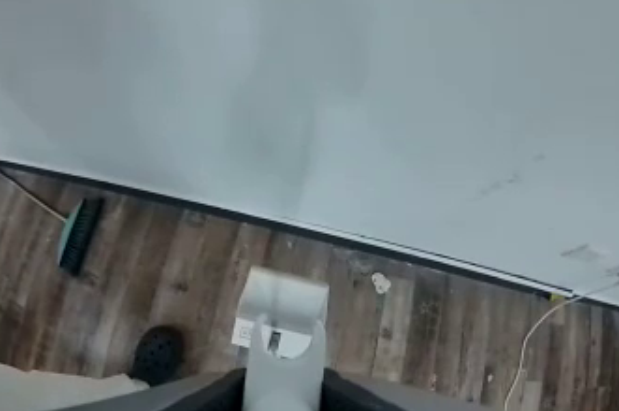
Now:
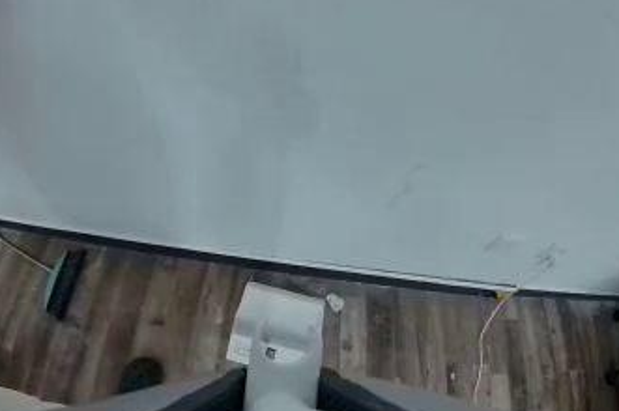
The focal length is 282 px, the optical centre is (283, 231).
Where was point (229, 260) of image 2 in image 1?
[265, 224]
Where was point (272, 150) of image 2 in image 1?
[351, 103]
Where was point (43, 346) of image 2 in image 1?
[57, 303]
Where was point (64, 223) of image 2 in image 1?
[81, 169]
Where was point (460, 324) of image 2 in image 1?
[508, 323]
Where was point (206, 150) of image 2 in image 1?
[255, 94]
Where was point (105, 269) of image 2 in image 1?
[124, 222]
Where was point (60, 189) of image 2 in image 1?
[69, 133]
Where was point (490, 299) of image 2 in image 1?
[543, 301]
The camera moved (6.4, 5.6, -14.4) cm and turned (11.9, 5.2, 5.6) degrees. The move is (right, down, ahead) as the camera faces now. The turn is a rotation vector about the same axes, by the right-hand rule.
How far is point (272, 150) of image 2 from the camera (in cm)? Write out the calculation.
In image 1: (351, 103)
Lens distortion: too large to triangulate
Estimated depth: about 52.8 cm
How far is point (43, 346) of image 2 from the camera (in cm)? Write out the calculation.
In image 1: (57, 303)
Lens distortion: too large to triangulate
Estimated depth: about 77.9 cm
